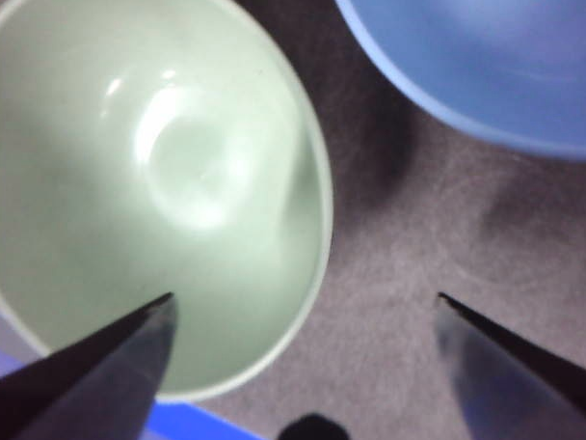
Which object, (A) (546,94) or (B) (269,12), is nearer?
(A) (546,94)

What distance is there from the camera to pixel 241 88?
0.531 ft

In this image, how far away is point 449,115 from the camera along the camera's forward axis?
9.6 centimetres

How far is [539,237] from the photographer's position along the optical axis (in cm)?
15.1

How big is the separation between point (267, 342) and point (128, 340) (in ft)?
0.163

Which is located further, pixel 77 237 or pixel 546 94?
pixel 77 237

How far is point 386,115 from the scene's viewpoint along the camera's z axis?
0.512ft

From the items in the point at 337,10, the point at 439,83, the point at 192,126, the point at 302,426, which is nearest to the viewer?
the point at 439,83

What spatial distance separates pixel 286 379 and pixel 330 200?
0.111m

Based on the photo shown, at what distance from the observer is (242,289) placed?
0.172 meters

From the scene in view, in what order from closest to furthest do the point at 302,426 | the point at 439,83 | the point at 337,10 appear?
the point at 439,83 < the point at 337,10 < the point at 302,426

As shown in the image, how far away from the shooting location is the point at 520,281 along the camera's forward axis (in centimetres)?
15.6

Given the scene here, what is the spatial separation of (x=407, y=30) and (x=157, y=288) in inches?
5.31

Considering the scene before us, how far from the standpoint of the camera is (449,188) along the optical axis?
0.510 ft

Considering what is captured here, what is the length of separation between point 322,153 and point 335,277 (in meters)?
0.074

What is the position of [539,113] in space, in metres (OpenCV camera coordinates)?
(0.065, -0.028, 0.113)

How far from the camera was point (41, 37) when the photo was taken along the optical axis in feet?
0.474

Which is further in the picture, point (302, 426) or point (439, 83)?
point (302, 426)

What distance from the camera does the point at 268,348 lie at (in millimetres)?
133

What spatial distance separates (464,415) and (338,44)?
0.125m

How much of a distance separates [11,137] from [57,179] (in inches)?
0.89

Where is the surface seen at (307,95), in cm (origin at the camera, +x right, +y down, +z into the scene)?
(0.6, -4.7, 16.3)

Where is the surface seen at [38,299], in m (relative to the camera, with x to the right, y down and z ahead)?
(-0.094, 0.029, 0.164)
